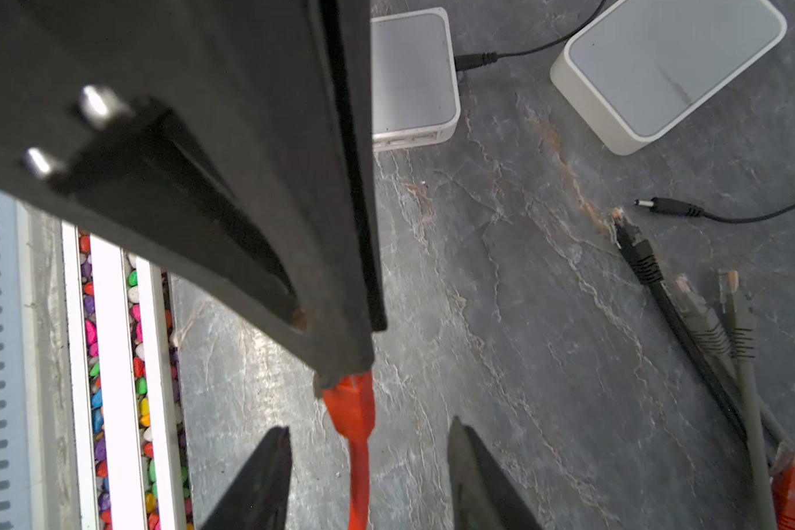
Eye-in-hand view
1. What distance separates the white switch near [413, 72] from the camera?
22.4 cm.
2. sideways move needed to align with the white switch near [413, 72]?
2.9 cm to the right.
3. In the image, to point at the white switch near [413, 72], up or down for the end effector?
Up.
